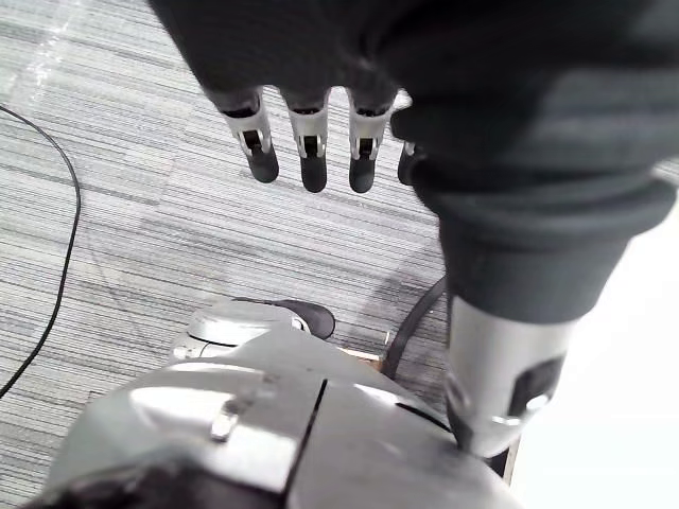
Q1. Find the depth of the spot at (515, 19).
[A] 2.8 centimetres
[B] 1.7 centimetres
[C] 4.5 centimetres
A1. C

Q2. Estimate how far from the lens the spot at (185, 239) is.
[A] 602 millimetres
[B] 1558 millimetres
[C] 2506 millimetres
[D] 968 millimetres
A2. A

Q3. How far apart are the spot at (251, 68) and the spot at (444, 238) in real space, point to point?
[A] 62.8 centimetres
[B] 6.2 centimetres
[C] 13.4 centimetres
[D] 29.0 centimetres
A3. B

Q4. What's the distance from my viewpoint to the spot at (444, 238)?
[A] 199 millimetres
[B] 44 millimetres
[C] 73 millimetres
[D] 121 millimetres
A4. C

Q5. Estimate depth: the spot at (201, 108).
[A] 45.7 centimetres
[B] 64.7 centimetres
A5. B

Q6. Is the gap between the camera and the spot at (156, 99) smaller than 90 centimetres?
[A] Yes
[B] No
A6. A

